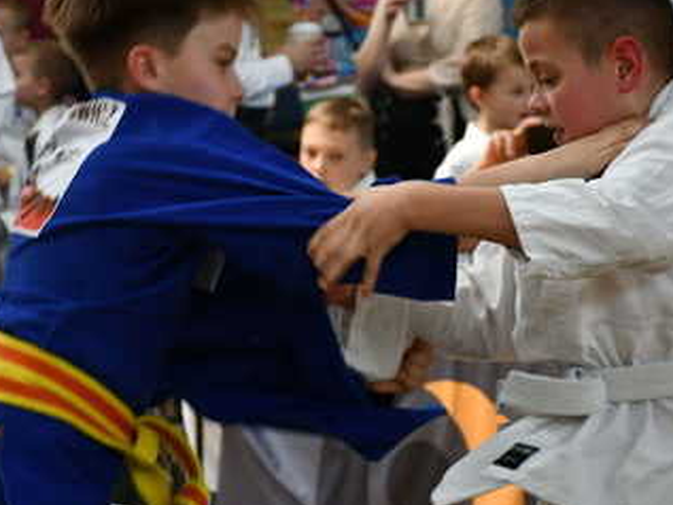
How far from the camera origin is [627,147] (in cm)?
455

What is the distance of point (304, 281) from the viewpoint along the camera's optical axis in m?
4.32

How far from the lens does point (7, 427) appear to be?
4.38 metres

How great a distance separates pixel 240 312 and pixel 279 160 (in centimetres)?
30

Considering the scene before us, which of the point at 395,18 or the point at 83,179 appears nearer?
the point at 83,179

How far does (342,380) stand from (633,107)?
0.54 meters

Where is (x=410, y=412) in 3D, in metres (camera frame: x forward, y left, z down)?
(4.89, -0.10, 0.23)

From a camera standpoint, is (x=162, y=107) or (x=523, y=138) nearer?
(x=162, y=107)

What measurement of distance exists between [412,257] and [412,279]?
0.09 feet

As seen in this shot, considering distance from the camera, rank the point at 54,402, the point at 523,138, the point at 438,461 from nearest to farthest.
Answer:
1. the point at 54,402
2. the point at 523,138
3. the point at 438,461

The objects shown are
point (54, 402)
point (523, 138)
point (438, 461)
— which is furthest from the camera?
point (438, 461)

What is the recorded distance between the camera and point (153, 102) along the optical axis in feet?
14.7

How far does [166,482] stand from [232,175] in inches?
25.1

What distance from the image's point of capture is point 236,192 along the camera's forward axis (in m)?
4.31

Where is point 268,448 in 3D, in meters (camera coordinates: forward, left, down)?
(9.75, 0.19, 0.55)

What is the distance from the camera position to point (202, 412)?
15.8 ft

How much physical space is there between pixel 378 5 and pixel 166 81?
7.06 meters

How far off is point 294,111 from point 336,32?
1.05 ft

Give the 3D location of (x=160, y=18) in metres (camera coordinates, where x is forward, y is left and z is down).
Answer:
(4.59, 0.23, -0.31)

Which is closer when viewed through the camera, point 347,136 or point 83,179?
point 83,179

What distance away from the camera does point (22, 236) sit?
4590 millimetres

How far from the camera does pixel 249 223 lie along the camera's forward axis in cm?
425

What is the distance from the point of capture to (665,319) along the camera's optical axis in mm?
4524
